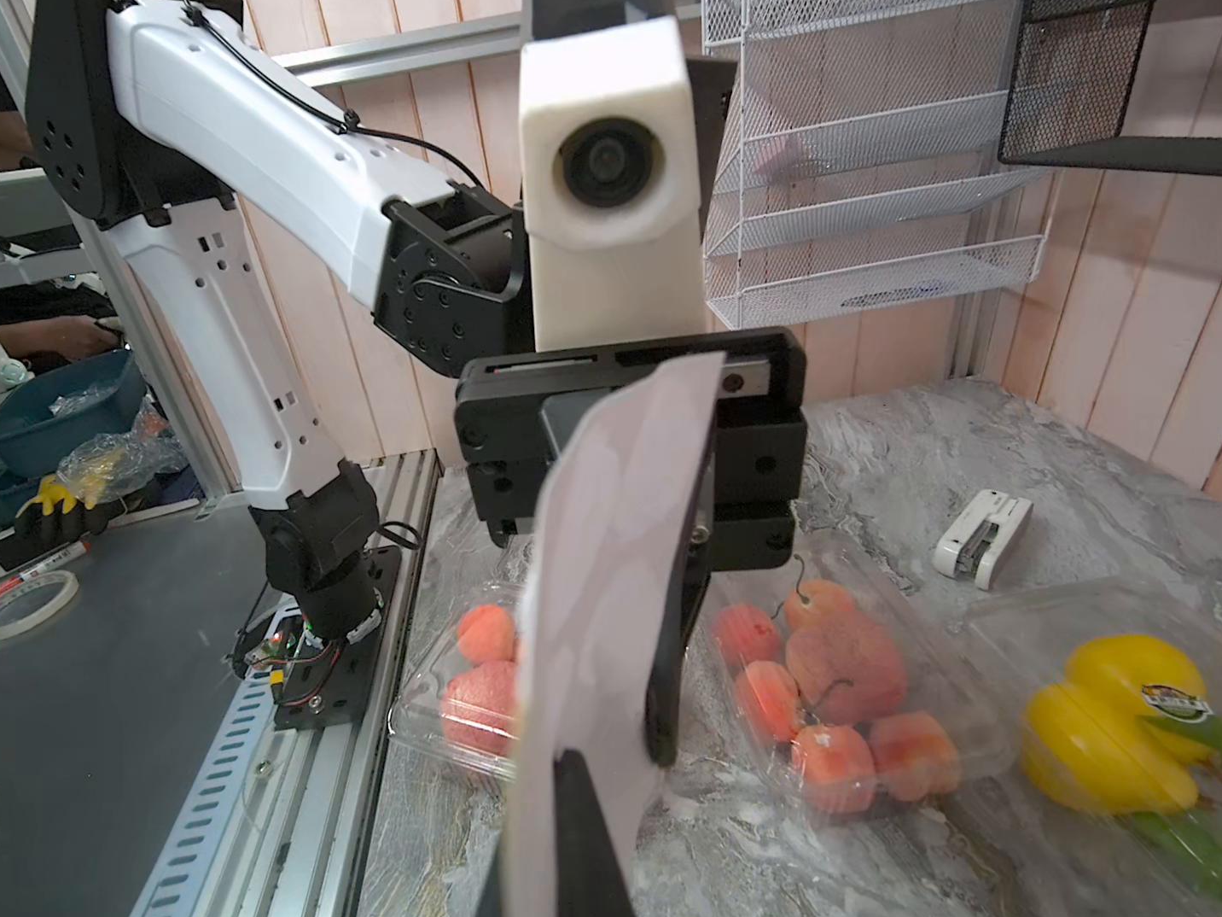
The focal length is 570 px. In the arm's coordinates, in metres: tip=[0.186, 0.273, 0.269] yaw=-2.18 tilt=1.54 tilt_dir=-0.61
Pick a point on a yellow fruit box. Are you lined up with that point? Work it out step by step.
Yellow fruit box: pixel (1115, 726)
Where the gripper would land if lowered vertically: (559, 787)
Gap right in the image ≈ 0.253 m
Gap up in the image ≈ 0.137 m
Image right, in the arm's axes = (cos(yaw), sin(yaw)) = (cos(-2.18), sin(-2.18)) = (-0.572, -0.820)
Image up, in the arm's axes = (-sin(yaw), cos(yaw)) = (0.820, -0.572)
Move = gap right × image right + gap up × image up = 0.253 × (-0.572, -0.820) + 0.137 × (0.820, -0.572) = (-0.032, -0.286) m
Target = tip + move = (0.186, 0.273) + (-0.032, -0.286) = (0.154, -0.013) m
Length of the move = √((-0.032)² + (-0.286)²) = 0.288 m
Lined up (within 0.02 m)? 0.288 ≥ 0.02, so no
